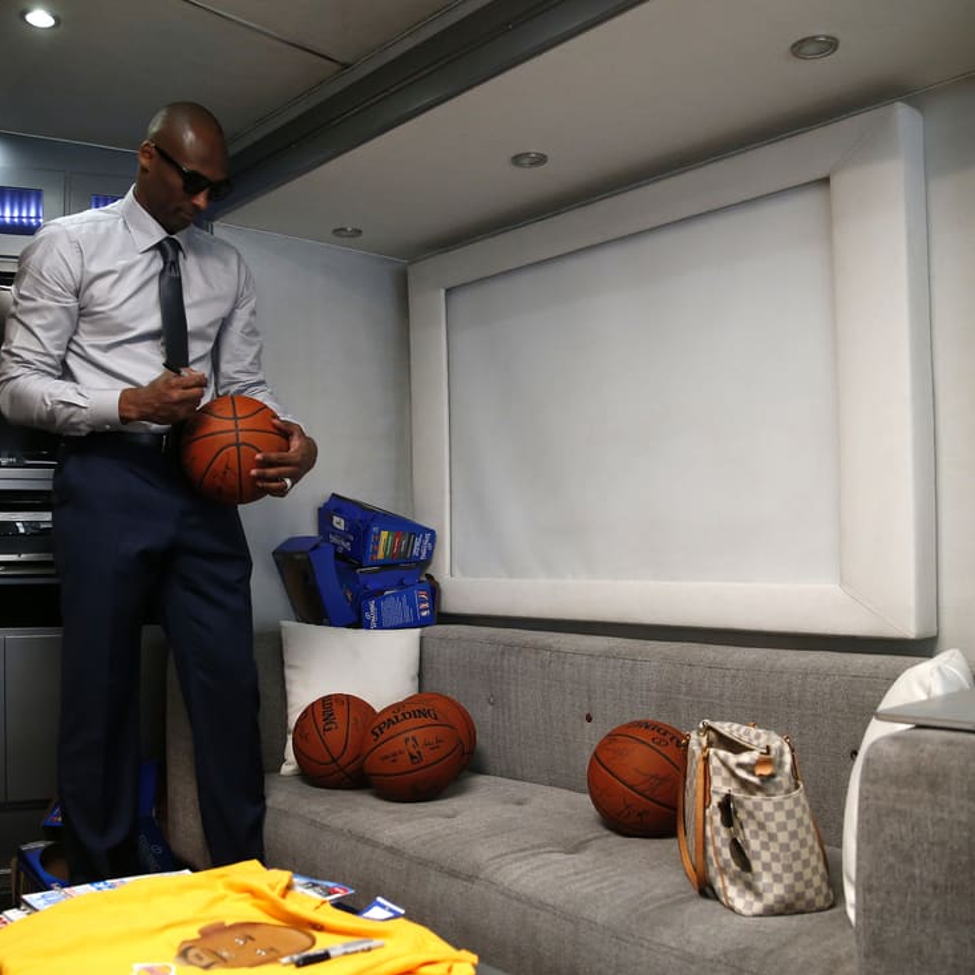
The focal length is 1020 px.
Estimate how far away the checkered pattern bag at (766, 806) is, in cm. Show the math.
Endpoints: (756, 725), (756, 917)
Real size ≈ 32.9 cm
Size in pixels = 917 − 725 = 192 px
Depth = focal length × real size ÷ size in pixels = 1020 × 32.9 ÷ 192 = 174.8 cm
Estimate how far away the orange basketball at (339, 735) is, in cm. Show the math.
Endpoints: (333, 693), (333, 789)
Real size ≈ 25.9 cm
Size in pixels = 789 − 693 = 96 px
Depth = focal length × real size ÷ size in pixels = 1020 × 25.9 ÷ 96 = 275.2 cm
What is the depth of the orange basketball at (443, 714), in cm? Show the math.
Endpoints: (404, 698), (473, 755)
Real size ≈ 23.8 cm
Size in pixels = √((473 − 404)² + (755 − 698)²) = 89 px
Depth = focal length × real size ÷ size in pixels = 1020 × 23.8 ÷ 89 = 272.8 cm
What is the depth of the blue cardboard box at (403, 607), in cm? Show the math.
Endpoints: (360, 608), (437, 602)
Real size ≈ 25.5 cm
Size in pixels = √((437 − 360)² + (608 − 602)²) = 77 px
Depth = focal length × real size ÷ size in pixels = 1020 × 25.5 ÷ 77 = 337.8 cm
